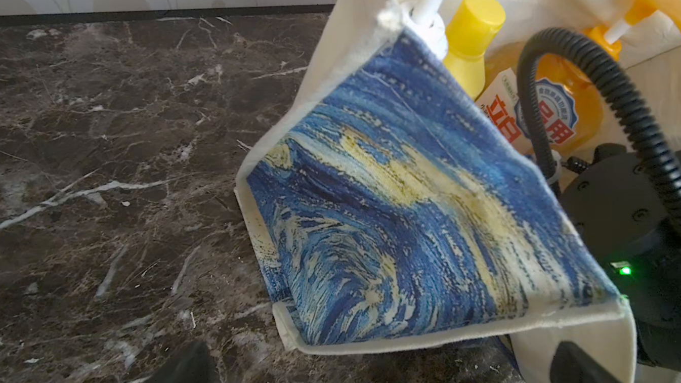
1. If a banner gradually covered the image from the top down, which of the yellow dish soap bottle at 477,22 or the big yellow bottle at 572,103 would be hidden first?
the yellow dish soap bottle
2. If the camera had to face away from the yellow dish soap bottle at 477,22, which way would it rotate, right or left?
left
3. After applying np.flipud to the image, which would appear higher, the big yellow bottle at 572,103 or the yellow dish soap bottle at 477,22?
the big yellow bottle
